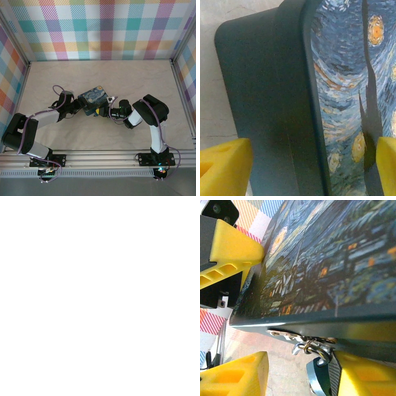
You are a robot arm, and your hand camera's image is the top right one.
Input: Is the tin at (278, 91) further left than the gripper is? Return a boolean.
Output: true
